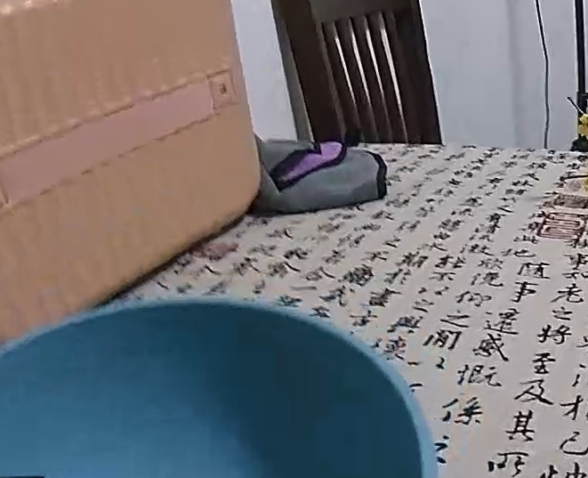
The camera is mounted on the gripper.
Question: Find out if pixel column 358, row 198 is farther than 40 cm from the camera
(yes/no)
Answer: Yes.

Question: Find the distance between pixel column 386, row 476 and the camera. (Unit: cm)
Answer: 14.5 cm.

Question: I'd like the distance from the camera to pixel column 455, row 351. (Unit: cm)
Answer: 36.2 cm.

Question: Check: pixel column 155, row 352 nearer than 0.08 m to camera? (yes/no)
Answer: No.

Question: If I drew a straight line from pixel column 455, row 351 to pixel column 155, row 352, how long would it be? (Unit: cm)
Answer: 21.8 cm.

